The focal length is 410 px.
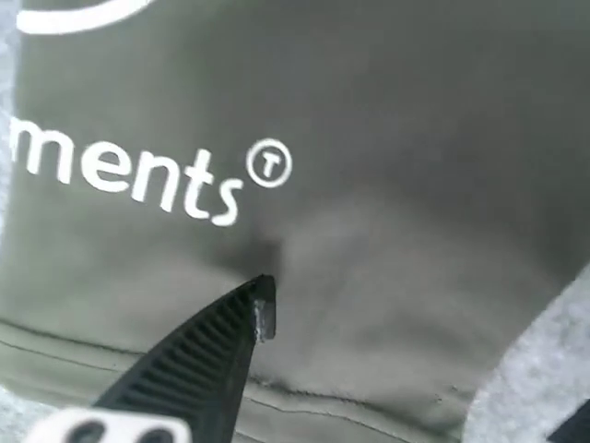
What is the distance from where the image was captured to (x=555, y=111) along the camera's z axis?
117mm

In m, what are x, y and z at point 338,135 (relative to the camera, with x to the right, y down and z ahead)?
(0.010, -0.024, 0.116)

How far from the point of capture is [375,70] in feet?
0.378

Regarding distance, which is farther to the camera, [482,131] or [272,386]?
[272,386]

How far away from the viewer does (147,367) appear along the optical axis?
0.089m

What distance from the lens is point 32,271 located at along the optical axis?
0.453 feet

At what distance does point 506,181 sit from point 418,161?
0.030 m

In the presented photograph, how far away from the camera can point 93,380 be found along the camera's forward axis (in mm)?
152

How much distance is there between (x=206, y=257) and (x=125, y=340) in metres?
0.046

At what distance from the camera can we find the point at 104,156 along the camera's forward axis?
0.121 m

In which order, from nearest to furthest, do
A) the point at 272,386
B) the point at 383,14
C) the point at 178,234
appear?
the point at 383,14 → the point at 178,234 → the point at 272,386

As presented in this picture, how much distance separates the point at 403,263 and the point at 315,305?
0.032 metres

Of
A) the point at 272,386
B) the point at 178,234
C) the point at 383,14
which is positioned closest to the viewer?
the point at 383,14

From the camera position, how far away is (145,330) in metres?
0.144

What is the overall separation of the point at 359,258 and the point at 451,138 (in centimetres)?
4.5

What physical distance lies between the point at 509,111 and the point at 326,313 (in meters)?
0.082

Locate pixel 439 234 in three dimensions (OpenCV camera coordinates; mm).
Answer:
(42, 4, 129)

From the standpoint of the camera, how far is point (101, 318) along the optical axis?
14.4cm

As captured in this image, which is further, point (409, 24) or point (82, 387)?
point (82, 387)

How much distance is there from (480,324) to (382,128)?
8.0 cm

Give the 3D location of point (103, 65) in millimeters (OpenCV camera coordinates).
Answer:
(-55, -43, 115)

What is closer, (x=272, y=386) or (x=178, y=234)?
(x=178, y=234)

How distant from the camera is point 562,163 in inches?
4.82
